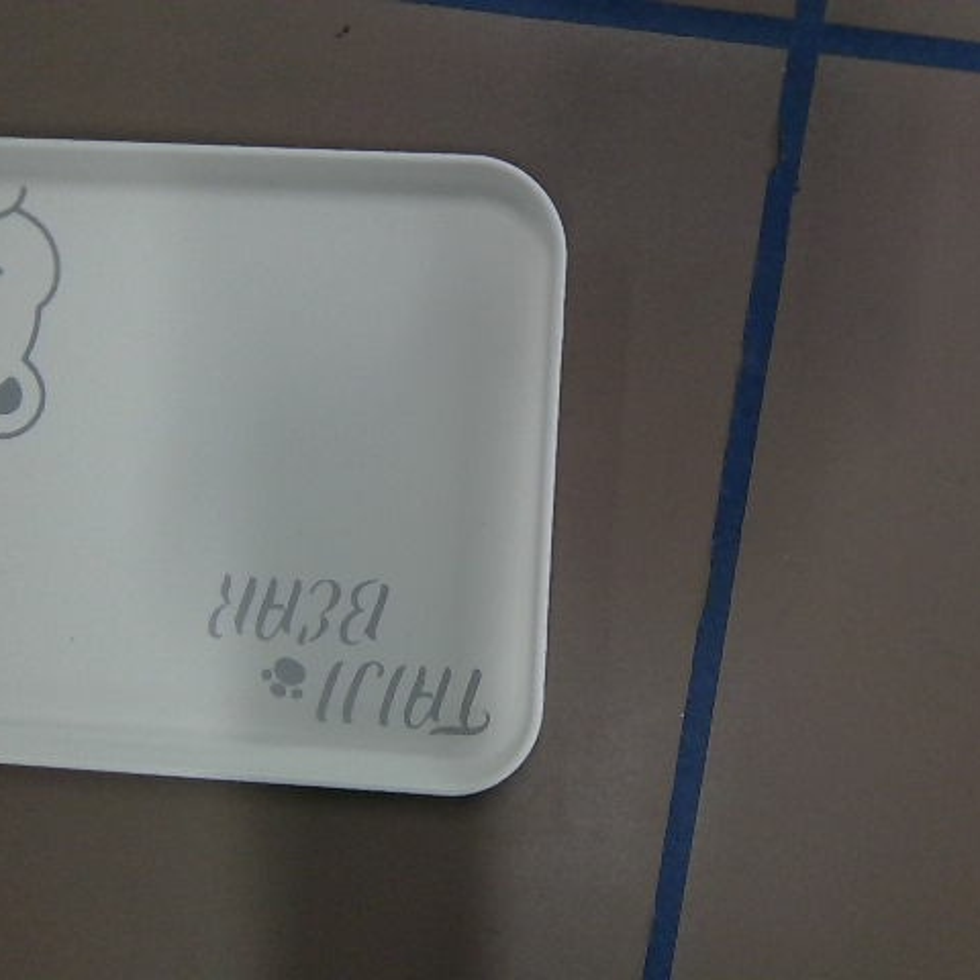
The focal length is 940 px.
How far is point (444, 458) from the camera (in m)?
0.34
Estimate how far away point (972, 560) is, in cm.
33.4
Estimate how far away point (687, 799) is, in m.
0.34
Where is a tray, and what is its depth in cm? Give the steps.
Pixel: (262, 450)
Edge pixels: (208, 778), (232, 150)
Apparent size = sqrt((232 - 208)^2 + (778 - 150)^2) = 628 px
Real size ≈ 22.5 cm
Depth = focal length * real size / apparent size = 940 * 22.5 / 628 = 33.7 cm
